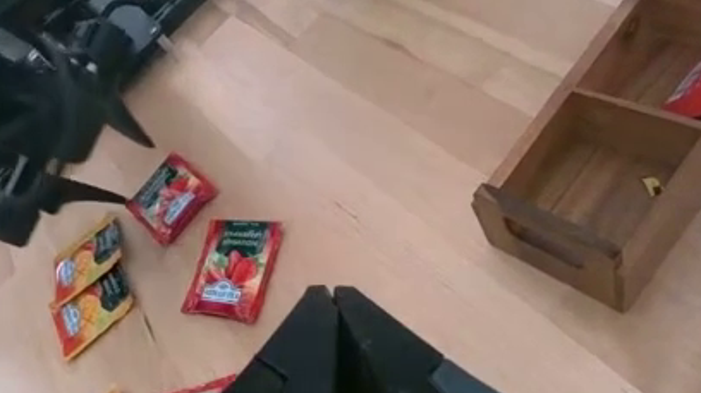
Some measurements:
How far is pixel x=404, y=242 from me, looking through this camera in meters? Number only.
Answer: 0.356
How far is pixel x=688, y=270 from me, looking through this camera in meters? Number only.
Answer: 0.287
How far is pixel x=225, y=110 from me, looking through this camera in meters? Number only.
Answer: 0.496
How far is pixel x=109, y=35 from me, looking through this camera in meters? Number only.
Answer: 0.408
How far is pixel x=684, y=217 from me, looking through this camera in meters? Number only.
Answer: 0.285
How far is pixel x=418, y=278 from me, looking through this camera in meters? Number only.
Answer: 0.340
